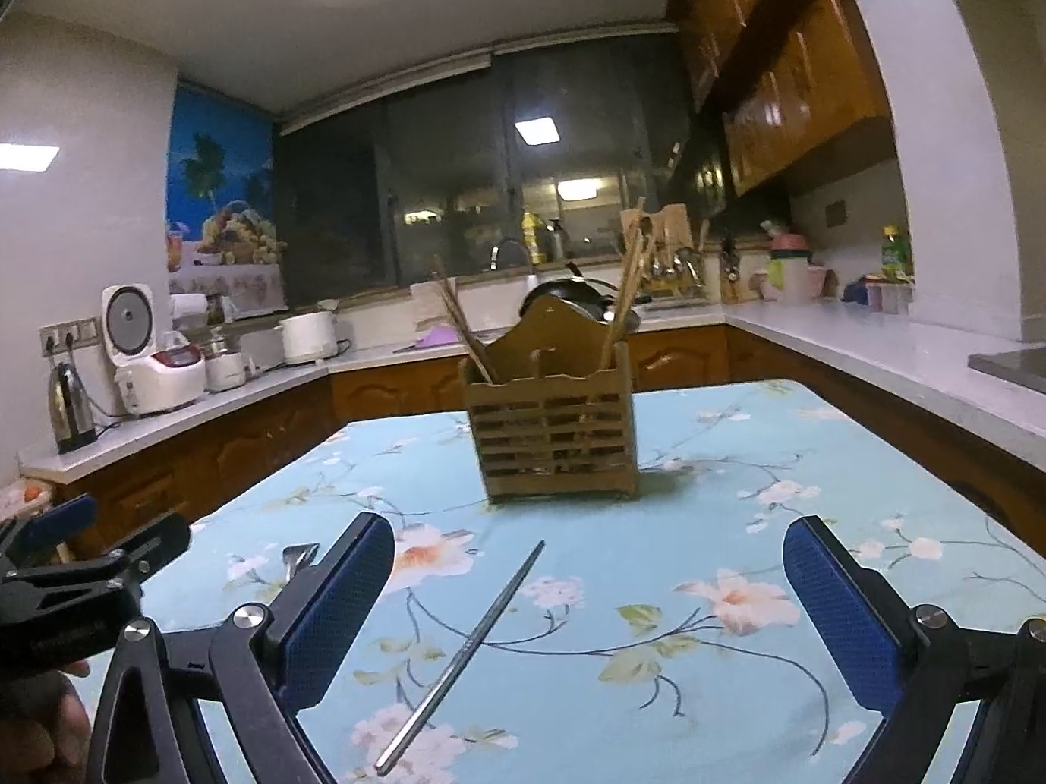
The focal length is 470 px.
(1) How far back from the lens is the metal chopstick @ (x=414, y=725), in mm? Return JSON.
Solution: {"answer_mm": 173}
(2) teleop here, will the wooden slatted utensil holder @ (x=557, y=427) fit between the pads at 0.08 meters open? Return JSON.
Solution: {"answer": false}
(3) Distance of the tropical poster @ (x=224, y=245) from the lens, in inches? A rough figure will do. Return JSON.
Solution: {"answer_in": 66}
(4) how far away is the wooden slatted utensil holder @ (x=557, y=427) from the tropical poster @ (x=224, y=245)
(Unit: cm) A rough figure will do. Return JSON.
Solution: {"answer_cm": 225}
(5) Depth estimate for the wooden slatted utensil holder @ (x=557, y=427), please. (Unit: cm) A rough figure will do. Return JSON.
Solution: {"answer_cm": 41}
